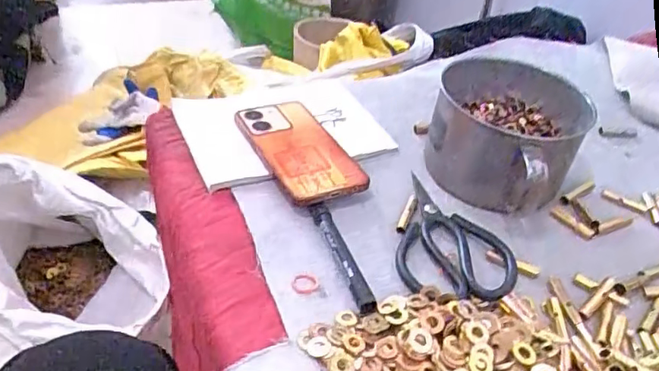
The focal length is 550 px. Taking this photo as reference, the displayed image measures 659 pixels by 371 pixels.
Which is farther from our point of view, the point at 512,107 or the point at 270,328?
the point at 512,107

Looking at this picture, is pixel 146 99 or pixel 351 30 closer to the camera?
pixel 351 30

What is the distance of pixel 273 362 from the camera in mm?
373

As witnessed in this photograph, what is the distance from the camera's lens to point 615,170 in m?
0.58

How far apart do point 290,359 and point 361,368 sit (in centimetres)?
4.8

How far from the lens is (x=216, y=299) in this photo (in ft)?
1.36

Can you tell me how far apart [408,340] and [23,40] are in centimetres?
105.0

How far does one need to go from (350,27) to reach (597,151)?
478 mm

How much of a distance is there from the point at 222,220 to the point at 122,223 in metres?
0.29

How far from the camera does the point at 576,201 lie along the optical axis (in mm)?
522

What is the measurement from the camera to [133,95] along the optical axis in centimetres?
105.3

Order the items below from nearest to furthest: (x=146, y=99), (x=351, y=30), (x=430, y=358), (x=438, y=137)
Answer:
(x=430, y=358) → (x=438, y=137) → (x=351, y=30) → (x=146, y=99)

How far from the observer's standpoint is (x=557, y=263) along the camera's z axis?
465 millimetres

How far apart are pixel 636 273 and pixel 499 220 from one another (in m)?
0.12

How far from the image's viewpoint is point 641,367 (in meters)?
0.38

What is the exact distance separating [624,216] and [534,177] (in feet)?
0.44

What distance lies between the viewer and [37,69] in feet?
3.94

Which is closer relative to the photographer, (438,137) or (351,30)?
(438,137)

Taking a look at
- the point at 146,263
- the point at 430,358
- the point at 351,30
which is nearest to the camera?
the point at 430,358

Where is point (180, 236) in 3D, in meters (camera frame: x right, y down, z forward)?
(-0.125, 0.042, 0.465)

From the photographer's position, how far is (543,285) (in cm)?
44.6

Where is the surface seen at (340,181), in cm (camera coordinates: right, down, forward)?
(1.0, -0.4, 48.9)

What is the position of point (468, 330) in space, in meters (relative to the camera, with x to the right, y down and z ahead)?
(0.097, 0.101, 0.386)
